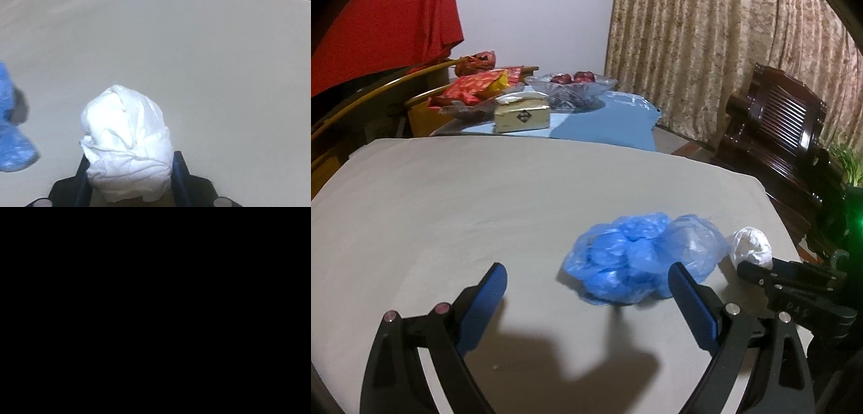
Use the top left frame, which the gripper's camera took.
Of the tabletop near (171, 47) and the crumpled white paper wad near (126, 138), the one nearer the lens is the crumpled white paper wad.
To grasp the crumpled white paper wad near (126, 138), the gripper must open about 3.9 centimetres.
